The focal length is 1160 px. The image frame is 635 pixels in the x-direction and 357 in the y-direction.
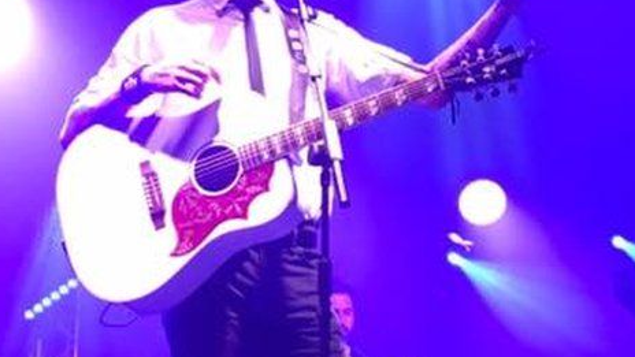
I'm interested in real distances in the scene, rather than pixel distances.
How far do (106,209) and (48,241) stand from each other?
807 centimetres

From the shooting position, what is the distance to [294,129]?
3.63 meters

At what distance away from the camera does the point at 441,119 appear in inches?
449

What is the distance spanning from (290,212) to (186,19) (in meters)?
0.84

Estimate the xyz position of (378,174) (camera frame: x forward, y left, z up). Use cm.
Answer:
(1188, -62, 4)

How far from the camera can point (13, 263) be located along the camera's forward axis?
11.8 metres

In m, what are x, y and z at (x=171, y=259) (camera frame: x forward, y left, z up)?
(3.45, 0.43, -0.24)

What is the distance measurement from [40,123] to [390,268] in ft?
13.0

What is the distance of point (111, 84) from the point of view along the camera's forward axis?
147 inches

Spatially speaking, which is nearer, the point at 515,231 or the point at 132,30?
the point at 132,30

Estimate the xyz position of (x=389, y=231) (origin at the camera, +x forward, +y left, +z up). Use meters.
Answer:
(11.82, -0.73, -0.54)

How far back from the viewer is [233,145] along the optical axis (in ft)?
11.8

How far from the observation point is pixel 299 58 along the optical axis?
366 centimetres

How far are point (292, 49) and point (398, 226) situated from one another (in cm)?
821

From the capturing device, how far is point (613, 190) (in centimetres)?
1099

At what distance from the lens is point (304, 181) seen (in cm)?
359

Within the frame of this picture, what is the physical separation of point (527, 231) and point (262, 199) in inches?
323

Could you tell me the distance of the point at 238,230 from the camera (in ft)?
11.3

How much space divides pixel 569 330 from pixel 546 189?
138 centimetres

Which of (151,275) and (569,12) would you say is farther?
(569,12)

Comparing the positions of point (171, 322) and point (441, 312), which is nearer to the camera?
point (171, 322)
